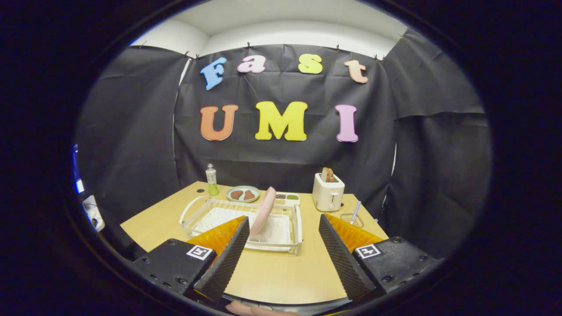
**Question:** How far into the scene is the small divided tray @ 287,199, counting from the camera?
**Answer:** Along the camera's viewing axis, the small divided tray @ 287,199 is 77 cm out.

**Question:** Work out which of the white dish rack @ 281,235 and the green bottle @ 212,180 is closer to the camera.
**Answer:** The nearer to the camera, of the white dish rack @ 281,235 and the green bottle @ 212,180, is the white dish rack.

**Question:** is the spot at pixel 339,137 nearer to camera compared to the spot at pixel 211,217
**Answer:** No.

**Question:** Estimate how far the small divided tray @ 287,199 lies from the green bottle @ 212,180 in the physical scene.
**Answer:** The Euclidean distance from the green bottle @ 212,180 to the small divided tray @ 287,199 measures 46 cm.

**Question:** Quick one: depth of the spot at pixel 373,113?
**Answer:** The spot at pixel 373,113 appears at a camera distance of 86 cm.

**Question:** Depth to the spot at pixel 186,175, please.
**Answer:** The depth of the spot at pixel 186,175 is 101 cm.

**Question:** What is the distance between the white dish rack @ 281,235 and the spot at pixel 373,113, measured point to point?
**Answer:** The white dish rack @ 281,235 and the spot at pixel 373,113 are 109 cm apart.

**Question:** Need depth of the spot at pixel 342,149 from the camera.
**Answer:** Measured from the camera, the spot at pixel 342,149 is 93 cm away.

